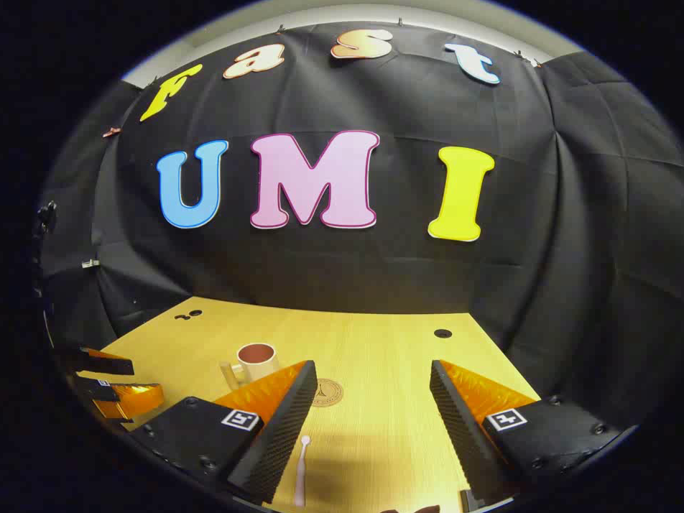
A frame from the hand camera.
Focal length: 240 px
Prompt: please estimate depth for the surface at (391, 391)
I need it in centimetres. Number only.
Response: 35.7

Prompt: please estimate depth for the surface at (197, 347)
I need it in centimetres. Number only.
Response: 48.1

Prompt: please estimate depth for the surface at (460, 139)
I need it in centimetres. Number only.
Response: 50.5

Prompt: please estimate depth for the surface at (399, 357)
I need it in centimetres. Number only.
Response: 46.7

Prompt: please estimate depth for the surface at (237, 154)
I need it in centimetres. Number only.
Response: 56.5

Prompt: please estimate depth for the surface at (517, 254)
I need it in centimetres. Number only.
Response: 58.9

